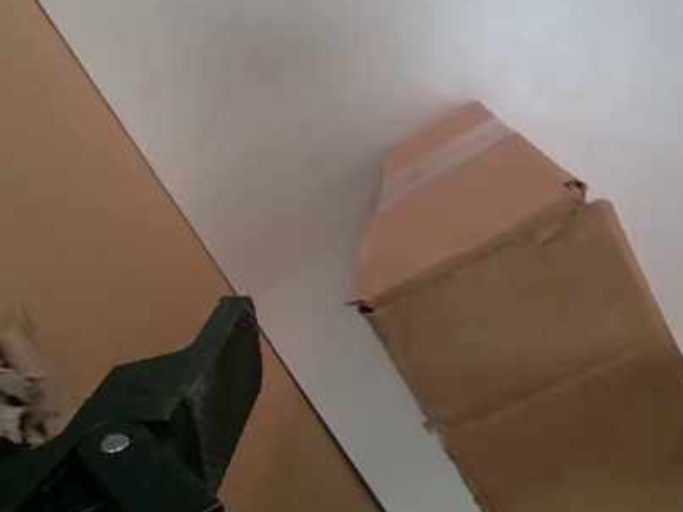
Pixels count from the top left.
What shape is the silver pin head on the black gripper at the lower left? The silver pin head is round.
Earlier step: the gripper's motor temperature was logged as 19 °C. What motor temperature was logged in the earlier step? 19 °C
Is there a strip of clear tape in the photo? Yes, there is.
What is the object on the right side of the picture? A cardboard box.
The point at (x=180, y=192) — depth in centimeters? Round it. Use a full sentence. The point at (x=180, y=192) is at a depth of 40 cm.
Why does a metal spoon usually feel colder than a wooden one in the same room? Metal conducts heat away from your hand faster than wood does.
